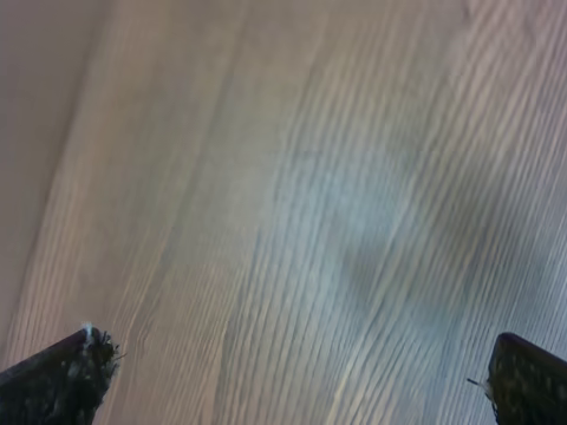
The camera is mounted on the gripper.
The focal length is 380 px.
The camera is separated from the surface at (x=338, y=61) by 0.360 metres.
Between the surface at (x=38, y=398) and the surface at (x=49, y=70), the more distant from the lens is the surface at (x=49, y=70).
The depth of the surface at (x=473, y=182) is 0.323 metres.
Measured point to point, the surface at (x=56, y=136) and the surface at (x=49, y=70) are 0.070 metres apart.
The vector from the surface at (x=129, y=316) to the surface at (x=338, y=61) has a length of 0.337 metres.
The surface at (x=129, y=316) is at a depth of 0.415 metres.
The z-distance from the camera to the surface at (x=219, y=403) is 0.382 metres.
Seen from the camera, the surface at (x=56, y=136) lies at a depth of 0.440 metres.
